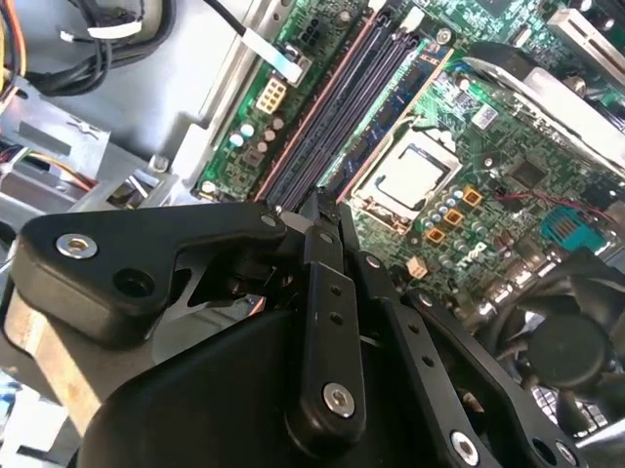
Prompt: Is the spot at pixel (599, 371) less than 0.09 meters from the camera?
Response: No.

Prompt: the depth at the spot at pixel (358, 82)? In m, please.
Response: The distance between the lens and the spot at pixel (358, 82) is 0.224 meters.

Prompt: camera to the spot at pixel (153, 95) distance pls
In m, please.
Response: The distance from the camera to the spot at pixel (153, 95) is 0.251 meters.

